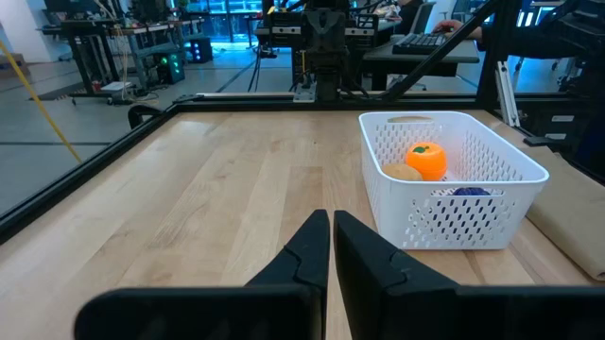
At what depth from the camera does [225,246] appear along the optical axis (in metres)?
0.33

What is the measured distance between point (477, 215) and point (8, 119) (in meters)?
4.82

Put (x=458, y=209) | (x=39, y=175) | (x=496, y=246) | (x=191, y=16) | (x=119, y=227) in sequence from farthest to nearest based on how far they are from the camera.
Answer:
(x=191, y=16) > (x=39, y=175) > (x=119, y=227) > (x=496, y=246) > (x=458, y=209)

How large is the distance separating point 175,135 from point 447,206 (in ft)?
1.75

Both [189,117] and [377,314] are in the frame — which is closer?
[377,314]

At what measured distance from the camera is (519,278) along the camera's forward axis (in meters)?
0.28

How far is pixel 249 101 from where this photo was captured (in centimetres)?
76.8

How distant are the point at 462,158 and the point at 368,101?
1.203 feet

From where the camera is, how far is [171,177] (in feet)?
1.54

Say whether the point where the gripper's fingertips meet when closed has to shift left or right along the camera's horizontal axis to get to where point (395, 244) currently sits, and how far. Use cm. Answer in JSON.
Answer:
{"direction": "right", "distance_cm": 8.1}

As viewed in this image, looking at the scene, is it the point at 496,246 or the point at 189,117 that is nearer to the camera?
the point at 496,246

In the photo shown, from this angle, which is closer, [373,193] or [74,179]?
[373,193]

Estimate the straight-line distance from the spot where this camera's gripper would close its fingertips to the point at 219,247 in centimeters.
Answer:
24.9

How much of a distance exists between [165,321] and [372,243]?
5.5cm

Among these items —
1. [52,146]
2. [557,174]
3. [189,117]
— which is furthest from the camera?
[52,146]

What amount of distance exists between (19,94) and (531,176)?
19.956 ft

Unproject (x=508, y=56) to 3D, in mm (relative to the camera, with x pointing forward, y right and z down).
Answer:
(661, 444, -256)

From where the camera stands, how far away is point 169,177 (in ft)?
1.54

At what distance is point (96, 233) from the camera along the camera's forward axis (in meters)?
0.35

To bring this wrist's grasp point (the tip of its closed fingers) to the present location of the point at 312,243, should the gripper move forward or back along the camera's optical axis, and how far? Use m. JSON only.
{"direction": "back", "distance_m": 0.031}

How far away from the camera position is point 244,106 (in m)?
0.75

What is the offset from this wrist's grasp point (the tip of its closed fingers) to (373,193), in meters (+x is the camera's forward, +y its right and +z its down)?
(0.231, 0.067, 0.003)

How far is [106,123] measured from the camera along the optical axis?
3.28 meters

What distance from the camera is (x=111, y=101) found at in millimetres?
3835

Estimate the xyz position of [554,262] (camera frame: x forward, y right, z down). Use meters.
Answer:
(0.297, 0.244, 0.087)

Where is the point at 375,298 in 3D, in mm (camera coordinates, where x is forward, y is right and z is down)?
(64, 15, 26)

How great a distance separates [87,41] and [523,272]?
473.9 cm
